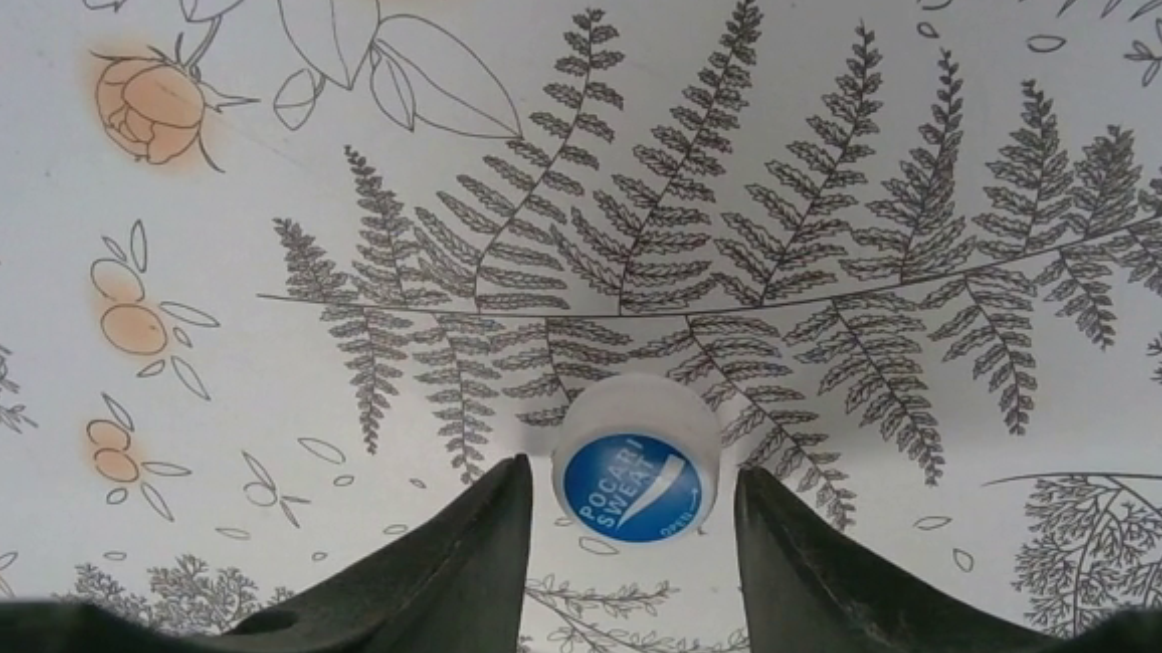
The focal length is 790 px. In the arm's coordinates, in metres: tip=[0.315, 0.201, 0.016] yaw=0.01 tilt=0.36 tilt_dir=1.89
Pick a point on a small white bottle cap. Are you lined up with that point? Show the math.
Small white bottle cap: pixel (640, 449)
Going straight down, the gripper lands at: (632, 478)
Error right in the picture ≈ 0.002 m
Error up in the picture ≈ 0.013 m
Picture right, in the arm's axes = (cos(yaw), sin(yaw)) = (cos(0.01), sin(0.01)) = (1.000, 0.010)
Picture up, in the arm's axes = (-sin(yaw), cos(yaw)) = (-0.010, 1.000)
Move = error right * picture right + error up * picture up = 0.002 * (1.000, 0.010) + 0.013 * (-0.010, 1.000) = (0.002, 0.013) m
New position = tip + move = (0.315, 0.201) + (0.002, 0.013) = (0.317, 0.214) m
Length of the move = sqrt(0.002^2 + 0.013^2) = 0.013 m
Lined up (within 0.02 m)? 0.013 < 0.02, so yes
